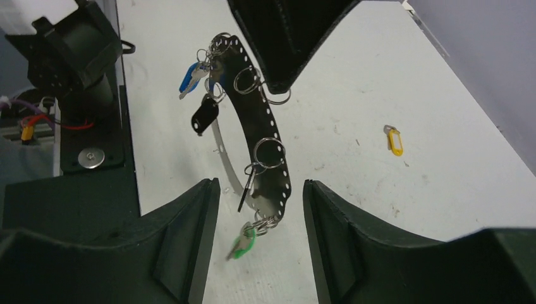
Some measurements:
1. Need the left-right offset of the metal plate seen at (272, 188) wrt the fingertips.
right by 7 mm
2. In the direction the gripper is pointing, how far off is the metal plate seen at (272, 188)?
approx. 13 mm
